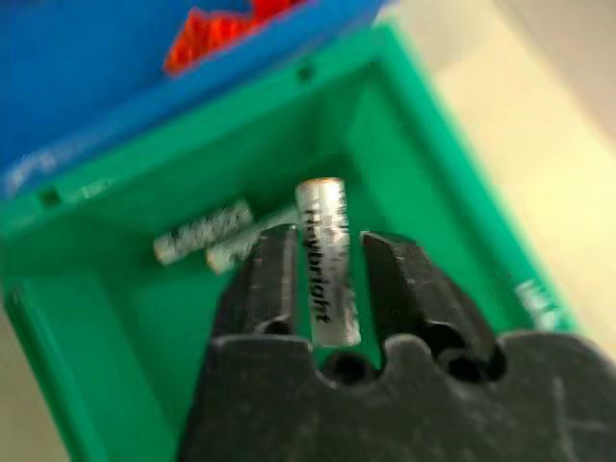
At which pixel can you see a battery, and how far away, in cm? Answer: column 326, row 261, 12 centimetres
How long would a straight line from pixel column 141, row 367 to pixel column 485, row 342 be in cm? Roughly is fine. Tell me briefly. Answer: approx 16 centimetres
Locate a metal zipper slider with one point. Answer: I can't see the metal zipper slider here.
